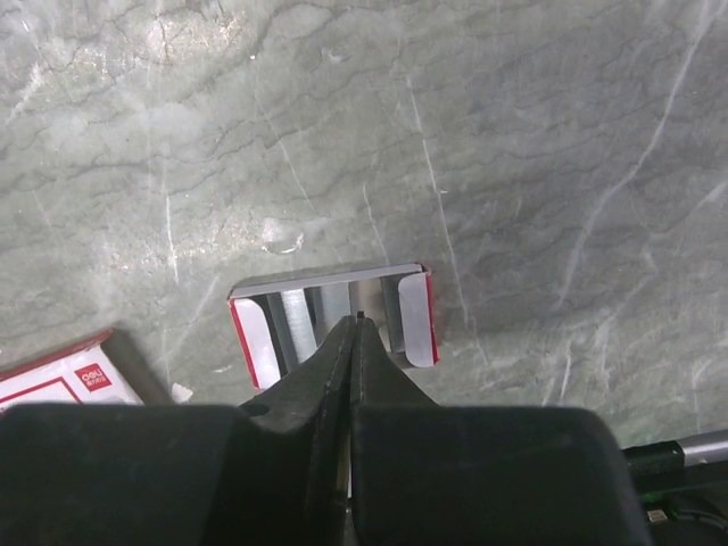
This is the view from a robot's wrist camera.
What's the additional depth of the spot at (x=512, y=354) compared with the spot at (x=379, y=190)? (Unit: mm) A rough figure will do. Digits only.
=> 27
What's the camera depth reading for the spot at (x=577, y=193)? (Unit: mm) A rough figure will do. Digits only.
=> 148
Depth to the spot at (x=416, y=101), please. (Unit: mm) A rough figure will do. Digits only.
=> 136
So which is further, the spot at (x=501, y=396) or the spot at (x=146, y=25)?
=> spot at (x=501, y=396)
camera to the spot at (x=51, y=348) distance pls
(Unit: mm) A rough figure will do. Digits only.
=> 169
